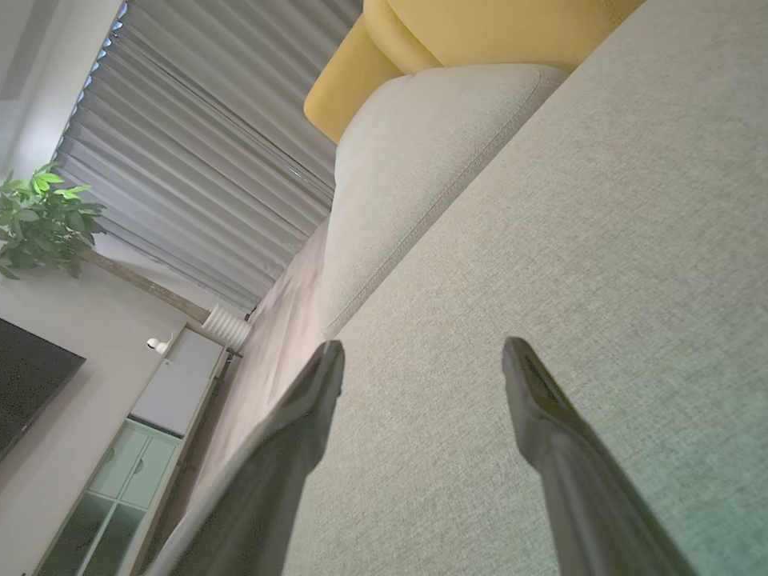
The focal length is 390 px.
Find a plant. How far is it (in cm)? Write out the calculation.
Pixel: (36, 221)
Edges: (39, 168), (42, 268)
Span in the image = √((42 − 39)² + (268 − 168)²) = 100 px
Real span ≈ 71.4 cm
Distance = focal length × real span ÷ span in the image = 390 × 71.4 ÷ 100 = 278.5 cm
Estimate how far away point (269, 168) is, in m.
3.464
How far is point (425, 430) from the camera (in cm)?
22.2
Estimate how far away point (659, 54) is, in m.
0.254
